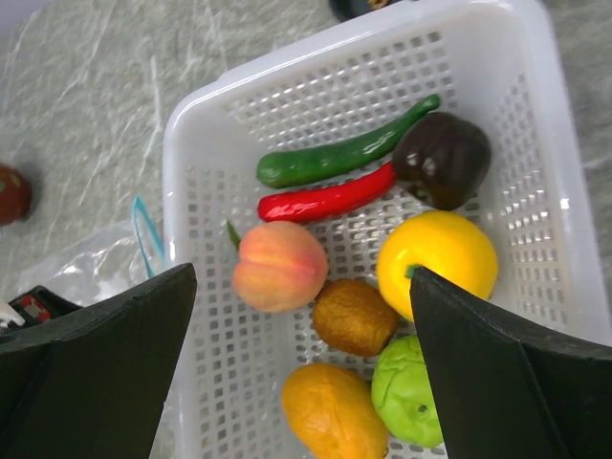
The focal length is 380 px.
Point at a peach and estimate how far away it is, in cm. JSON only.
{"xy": [281, 268], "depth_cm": 27.2}
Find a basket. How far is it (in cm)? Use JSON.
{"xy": [328, 88], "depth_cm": 26.7}
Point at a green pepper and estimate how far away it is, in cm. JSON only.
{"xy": [281, 169], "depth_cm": 31.9}
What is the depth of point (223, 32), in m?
0.42
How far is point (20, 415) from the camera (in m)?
0.06
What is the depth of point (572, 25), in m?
0.26
